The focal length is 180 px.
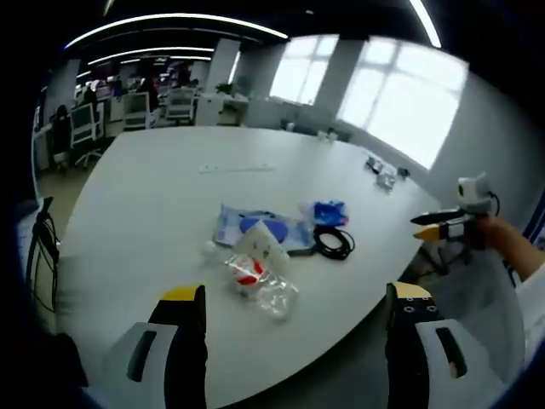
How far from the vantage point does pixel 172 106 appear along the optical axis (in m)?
2.064

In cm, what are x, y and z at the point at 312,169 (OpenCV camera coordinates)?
(9.7, -18.0, 79.5)

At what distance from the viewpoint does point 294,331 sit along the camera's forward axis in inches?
9.51

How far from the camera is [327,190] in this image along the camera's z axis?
0.674 meters

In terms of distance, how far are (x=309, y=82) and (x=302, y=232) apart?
11.947 feet

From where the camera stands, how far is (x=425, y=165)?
1.838 metres

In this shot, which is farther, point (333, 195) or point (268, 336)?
point (333, 195)

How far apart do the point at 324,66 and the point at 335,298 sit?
3716 millimetres

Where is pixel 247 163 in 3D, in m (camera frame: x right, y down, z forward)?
(-0.163, -0.179, 0.660)

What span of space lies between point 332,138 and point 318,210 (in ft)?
3.947

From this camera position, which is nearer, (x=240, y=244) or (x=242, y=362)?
(x=242, y=362)

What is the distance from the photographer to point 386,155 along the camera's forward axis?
2.231 metres

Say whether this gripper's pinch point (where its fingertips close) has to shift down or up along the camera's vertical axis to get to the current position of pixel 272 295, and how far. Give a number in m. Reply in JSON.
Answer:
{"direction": "down", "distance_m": 0.076}

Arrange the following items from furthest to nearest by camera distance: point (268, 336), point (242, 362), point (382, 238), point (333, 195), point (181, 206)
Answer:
point (333, 195), point (382, 238), point (181, 206), point (268, 336), point (242, 362)

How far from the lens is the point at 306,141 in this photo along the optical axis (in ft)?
4.027

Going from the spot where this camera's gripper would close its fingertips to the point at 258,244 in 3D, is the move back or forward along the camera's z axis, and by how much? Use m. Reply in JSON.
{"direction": "forward", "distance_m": 0.158}

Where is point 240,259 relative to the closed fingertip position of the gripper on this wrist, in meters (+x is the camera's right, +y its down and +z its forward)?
(-0.073, 0.024, 0.138)

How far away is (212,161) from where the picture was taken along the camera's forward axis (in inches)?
23.50

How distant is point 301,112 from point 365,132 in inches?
40.11

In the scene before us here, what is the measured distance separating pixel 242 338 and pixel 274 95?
4627 millimetres

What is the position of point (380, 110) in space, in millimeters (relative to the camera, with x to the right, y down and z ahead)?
(1316, -1463, 2124)

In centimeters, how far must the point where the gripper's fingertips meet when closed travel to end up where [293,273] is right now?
22.5

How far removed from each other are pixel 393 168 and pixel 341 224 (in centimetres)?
150.6

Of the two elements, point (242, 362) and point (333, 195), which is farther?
point (333, 195)

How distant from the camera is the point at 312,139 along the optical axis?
135.6 centimetres

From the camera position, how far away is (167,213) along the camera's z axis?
348 mm

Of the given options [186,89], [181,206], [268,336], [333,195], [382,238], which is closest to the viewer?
[268,336]
